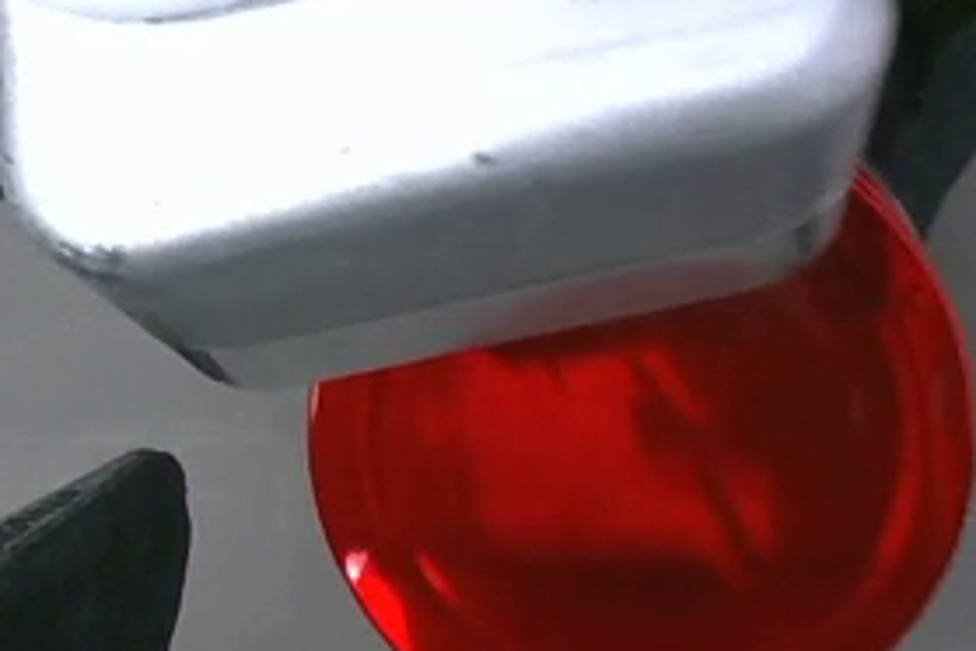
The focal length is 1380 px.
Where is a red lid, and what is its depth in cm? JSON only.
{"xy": [648, 533], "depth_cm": 13.3}
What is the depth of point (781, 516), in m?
0.13
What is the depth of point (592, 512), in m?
0.13
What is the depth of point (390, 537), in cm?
13.2
